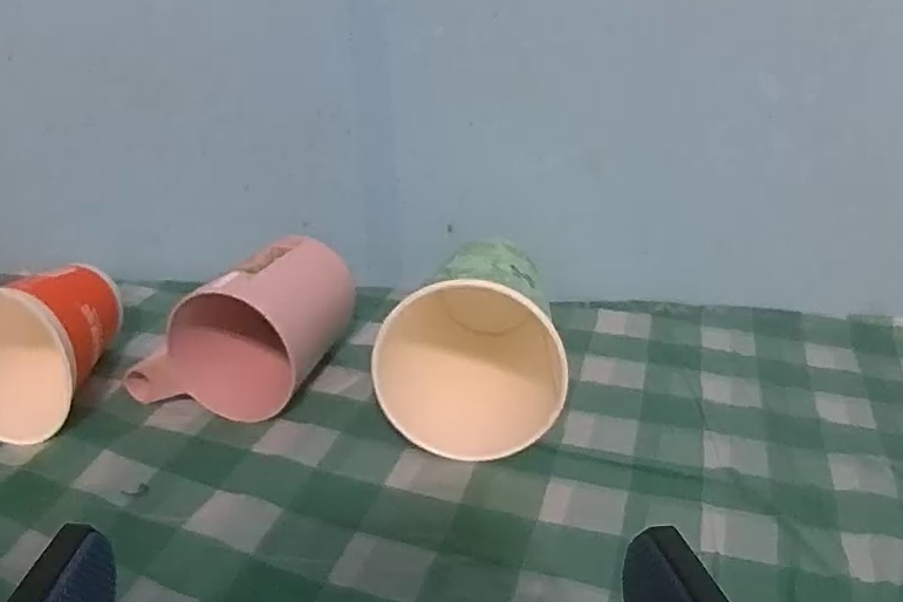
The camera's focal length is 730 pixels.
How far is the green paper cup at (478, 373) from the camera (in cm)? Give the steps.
Physical span ~ 8.9 cm
Endpoints: (414, 291), (533, 443)
Apparent span = sqrt((533 - 414)**2 + (443 - 291)**2) = 193 px
Distance = focal length * physical span / apparent span = 730 * 8.9 / 193 = 33.7 cm
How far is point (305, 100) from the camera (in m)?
0.45
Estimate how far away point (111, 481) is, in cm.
32.8
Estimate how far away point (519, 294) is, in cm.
29.4
